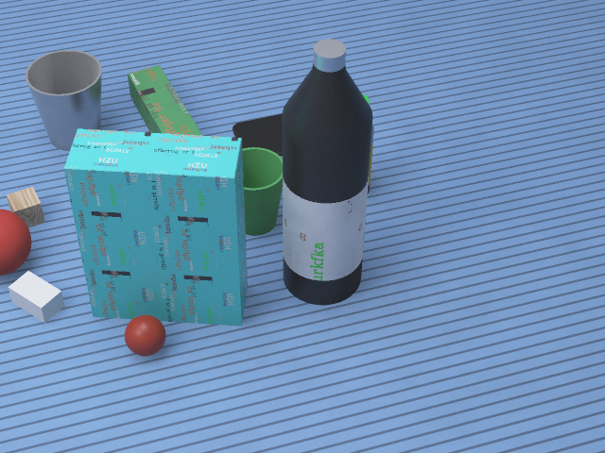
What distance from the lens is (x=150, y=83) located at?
1.392 metres

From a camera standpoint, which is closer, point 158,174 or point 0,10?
point 158,174

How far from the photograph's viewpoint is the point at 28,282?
1.169 metres

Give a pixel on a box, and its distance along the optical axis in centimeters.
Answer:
(161, 225), 105.9 centimeters

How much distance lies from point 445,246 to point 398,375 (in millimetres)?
196

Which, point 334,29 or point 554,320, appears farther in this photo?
point 334,29

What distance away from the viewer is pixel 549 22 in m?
1.569

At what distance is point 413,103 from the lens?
1434mm

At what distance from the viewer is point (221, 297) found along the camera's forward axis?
113.0 centimetres

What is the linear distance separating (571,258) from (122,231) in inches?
20.28

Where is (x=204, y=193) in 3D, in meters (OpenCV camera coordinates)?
(-0.093, -0.031, 1.024)

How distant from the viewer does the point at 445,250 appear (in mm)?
1244

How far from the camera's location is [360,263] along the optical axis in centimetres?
117.8

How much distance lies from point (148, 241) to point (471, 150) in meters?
0.481

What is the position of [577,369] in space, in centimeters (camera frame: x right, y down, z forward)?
(28.6, 14.9, 112.5)

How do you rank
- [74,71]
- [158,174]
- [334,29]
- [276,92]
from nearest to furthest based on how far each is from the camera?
[158,174]
[74,71]
[276,92]
[334,29]

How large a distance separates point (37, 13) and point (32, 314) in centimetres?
57.9

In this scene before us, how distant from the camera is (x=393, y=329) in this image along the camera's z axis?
45.67 inches
